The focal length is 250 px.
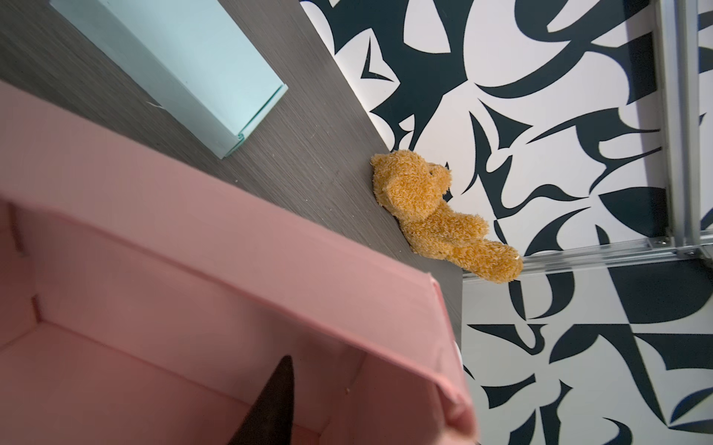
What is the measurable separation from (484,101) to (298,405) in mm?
548

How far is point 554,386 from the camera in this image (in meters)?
0.497

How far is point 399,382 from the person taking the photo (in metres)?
0.082

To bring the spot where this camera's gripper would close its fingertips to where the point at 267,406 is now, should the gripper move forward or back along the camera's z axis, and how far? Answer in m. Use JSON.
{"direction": "back", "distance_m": 0.027}

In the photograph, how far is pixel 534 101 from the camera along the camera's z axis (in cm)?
44.9

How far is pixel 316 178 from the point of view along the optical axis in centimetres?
35.2

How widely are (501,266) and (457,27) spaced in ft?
1.285

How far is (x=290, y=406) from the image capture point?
7.9cm

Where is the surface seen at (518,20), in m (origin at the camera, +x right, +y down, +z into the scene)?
(0.279, -0.300, 0.390)

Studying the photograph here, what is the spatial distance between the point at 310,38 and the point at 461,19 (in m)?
0.252

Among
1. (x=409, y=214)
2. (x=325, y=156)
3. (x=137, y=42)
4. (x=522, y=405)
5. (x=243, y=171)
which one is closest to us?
(x=137, y=42)

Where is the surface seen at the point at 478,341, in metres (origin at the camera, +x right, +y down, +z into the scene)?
(0.352, 0.280, 0.636)

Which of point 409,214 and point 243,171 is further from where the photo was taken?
point 409,214

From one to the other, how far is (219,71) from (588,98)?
0.569 meters

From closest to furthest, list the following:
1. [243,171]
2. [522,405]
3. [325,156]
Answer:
[243,171]
[325,156]
[522,405]

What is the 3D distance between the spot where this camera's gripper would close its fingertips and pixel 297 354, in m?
0.033

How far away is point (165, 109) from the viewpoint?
0.227m

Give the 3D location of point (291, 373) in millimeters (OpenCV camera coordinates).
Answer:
(-16, 46, 82)

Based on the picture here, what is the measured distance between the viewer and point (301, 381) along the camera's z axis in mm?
129

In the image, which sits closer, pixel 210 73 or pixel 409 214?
pixel 210 73

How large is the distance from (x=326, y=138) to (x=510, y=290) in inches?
24.75

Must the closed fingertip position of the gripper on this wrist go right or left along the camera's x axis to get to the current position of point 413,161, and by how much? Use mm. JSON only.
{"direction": "right", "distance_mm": 117}

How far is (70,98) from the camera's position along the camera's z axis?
181mm

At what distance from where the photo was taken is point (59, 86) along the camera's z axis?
0.178 meters

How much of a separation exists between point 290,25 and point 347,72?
0.499 feet

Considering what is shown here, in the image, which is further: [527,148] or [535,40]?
[527,148]

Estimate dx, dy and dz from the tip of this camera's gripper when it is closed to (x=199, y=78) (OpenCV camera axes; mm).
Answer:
(-120, -169, 121)
